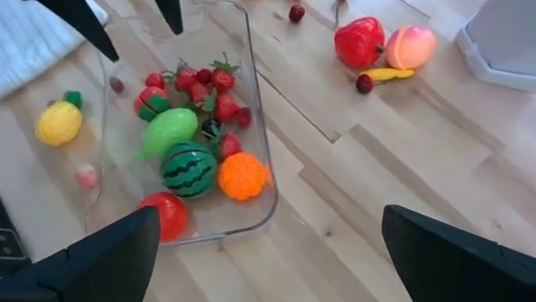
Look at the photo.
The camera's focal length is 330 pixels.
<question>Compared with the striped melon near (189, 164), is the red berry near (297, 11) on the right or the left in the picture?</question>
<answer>right</answer>
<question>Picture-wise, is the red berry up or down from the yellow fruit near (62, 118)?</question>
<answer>up</answer>
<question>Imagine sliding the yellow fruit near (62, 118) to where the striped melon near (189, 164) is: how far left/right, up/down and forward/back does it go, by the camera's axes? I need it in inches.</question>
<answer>right: 6.7, down: 2.2, back: 2.6</answer>
